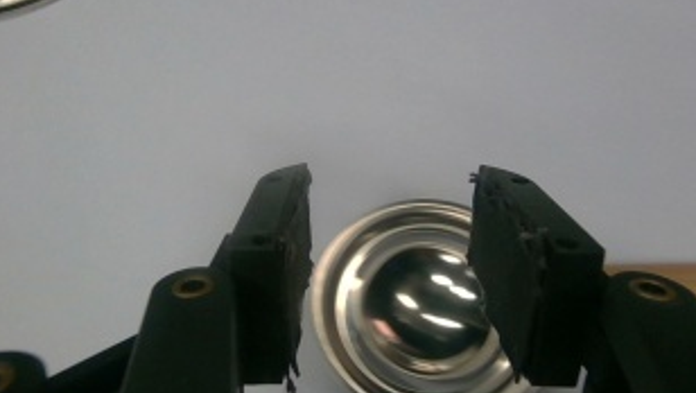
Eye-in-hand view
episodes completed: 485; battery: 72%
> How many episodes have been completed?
485 episodes
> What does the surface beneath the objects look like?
It is a plain, smooth, pale grey surface.
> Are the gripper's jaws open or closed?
The gripper's jaws are open.
> Work out how far the spot at [654, 19] is from the spot at [416, 310]. In m, please. Roughly is fine.
0.18
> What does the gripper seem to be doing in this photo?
Reaching for a metal bowl
